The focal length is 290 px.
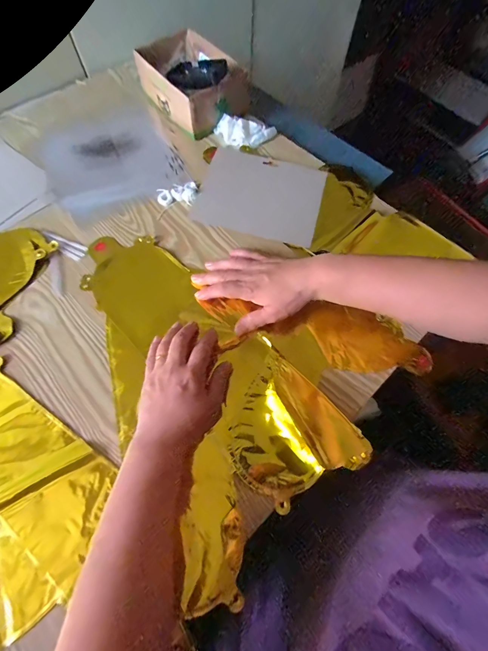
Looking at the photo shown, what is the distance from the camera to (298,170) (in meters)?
0.50

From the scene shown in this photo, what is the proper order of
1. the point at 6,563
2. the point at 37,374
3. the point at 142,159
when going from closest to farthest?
the point at 6,563 → the point at 37,374 → the point at 142,159

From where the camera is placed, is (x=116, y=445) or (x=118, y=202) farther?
(x=118, y=202)

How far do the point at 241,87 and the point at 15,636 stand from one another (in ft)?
2.62

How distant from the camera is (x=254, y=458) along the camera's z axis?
325 mm

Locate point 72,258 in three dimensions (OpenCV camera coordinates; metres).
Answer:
(-0.249, -0.098, 0.427)

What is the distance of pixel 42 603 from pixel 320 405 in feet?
1.08

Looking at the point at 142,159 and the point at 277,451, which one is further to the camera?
the point at 142,159

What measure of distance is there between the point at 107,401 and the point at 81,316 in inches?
4.87

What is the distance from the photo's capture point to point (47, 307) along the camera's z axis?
1.297ft

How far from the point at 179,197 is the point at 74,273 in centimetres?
20.0

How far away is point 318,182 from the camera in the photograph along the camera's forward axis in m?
0.49

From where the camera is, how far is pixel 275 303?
0.36 m

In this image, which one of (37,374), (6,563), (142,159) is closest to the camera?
(6,563)

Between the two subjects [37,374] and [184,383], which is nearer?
[184,383]

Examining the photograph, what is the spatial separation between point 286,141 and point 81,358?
501 millimetres

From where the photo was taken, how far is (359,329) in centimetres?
39.3

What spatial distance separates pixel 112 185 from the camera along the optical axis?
0.49 m

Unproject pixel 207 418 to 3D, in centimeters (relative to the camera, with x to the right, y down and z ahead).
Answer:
(-3.7, 9.5, 30.0)

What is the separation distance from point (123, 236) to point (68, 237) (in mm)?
82

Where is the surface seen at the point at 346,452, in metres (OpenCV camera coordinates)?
(0.110, 0.136, 0.313)

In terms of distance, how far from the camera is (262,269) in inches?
14.73

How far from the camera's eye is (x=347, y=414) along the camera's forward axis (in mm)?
344
